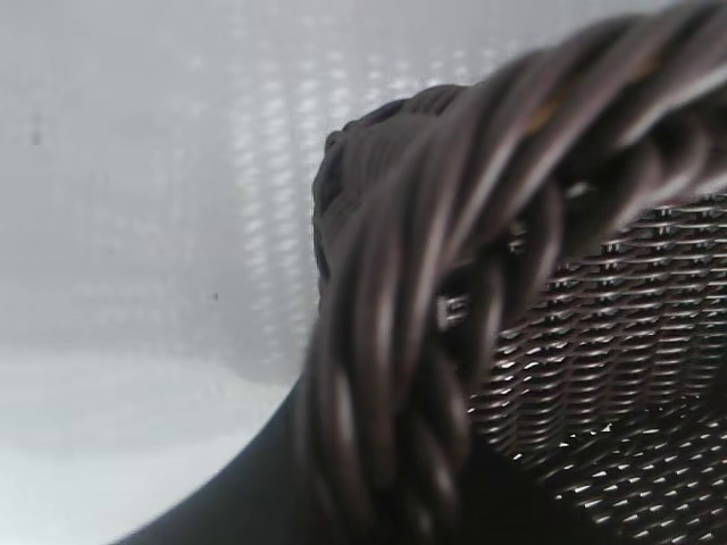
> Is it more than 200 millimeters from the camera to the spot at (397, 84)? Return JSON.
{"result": false}
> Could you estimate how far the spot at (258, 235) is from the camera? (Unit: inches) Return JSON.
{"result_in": 6.6}
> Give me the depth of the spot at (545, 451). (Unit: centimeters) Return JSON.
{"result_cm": 20.0}
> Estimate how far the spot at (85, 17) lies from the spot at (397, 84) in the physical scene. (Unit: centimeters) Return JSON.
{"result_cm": 7.8}
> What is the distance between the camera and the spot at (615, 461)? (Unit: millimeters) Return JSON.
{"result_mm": 200}
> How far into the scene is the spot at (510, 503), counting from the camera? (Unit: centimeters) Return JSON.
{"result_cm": 7.0}
